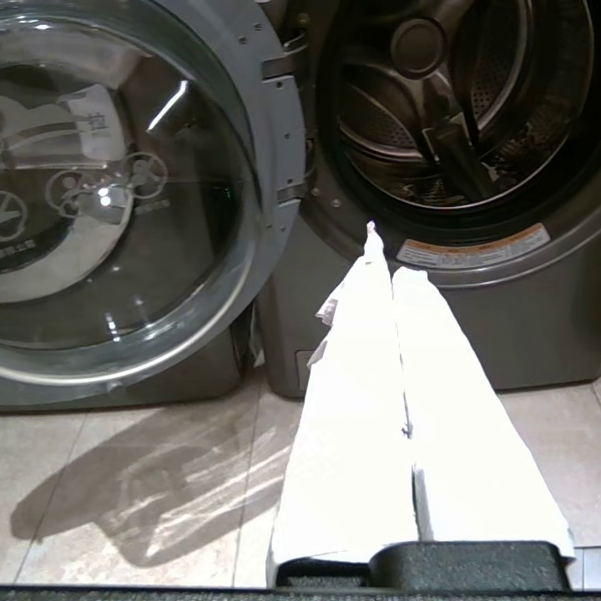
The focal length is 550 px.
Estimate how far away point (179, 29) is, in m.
0.539
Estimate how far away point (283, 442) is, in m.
1.014
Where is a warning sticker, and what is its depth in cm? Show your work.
Position in the image: (452, 257)
Endpoints: (398, 258), (549, 240)
Size in pixels = √((549 - 398)² + (258 - 240)²) = 152 px
Real size ≈ 24.5 cm
Depth = focal length × real size / size in pixels = 550 × 24.5 / 152 = 88.7 cm
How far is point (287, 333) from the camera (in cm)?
96.0
